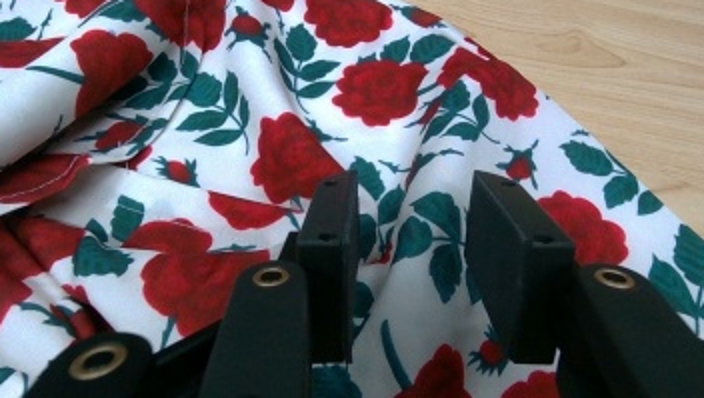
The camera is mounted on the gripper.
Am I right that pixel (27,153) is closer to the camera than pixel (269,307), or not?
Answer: no
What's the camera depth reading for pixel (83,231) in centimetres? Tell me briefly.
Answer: Roughly 13.4 cm.
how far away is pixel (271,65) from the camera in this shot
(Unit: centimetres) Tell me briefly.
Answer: About 15.5 cm.
